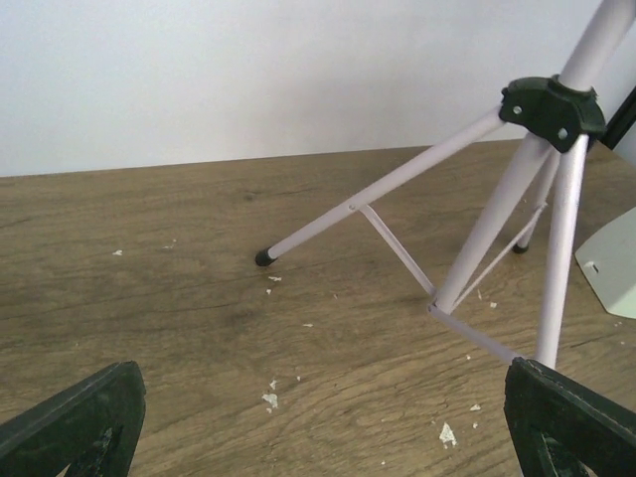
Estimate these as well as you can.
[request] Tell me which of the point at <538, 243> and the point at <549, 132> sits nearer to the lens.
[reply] point at <549, 132>
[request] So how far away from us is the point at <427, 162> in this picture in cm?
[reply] 32.8
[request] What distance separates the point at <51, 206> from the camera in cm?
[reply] 48.6
